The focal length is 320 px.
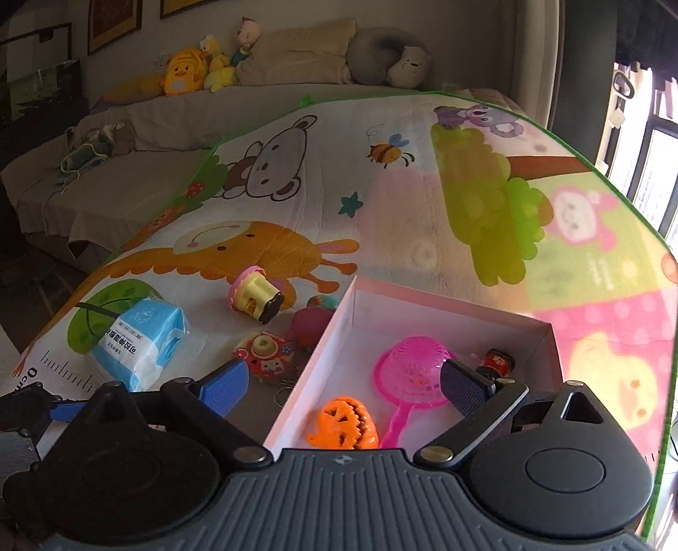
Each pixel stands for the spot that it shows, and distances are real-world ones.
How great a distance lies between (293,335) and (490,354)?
7.44 inches

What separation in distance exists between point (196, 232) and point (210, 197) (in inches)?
9.76

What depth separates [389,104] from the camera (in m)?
0.558

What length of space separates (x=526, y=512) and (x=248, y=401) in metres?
0.257

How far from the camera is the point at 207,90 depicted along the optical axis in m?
1.093

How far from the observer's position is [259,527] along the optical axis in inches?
1.46

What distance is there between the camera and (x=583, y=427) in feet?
0.178

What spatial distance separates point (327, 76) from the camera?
3.181ft

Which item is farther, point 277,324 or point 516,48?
point 516,48

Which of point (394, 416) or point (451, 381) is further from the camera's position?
point (394, 416)

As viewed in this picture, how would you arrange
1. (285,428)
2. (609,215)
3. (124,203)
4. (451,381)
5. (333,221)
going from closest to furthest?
(451,381), (285,428), (609,215), (333,221), (124,203)

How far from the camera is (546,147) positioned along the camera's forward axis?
0.376 metres

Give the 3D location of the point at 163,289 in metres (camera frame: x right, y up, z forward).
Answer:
(-0.235, -0.003, 0.365)

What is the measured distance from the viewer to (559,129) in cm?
70.6

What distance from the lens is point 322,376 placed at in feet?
0.829

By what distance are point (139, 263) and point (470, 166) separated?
20.29 inches

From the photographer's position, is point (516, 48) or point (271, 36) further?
point (271, 36)

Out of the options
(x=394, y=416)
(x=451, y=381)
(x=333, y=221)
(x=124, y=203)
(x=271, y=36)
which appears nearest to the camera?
(x=451, y=381)

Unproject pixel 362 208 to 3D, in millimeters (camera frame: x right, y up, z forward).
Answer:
(31, 125, 490)

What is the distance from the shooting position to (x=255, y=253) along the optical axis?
44.2 cm

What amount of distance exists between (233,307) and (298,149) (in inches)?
16.30

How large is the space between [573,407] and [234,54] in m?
1.581

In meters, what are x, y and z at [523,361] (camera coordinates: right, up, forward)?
(0.182, -0.076, 0.277)
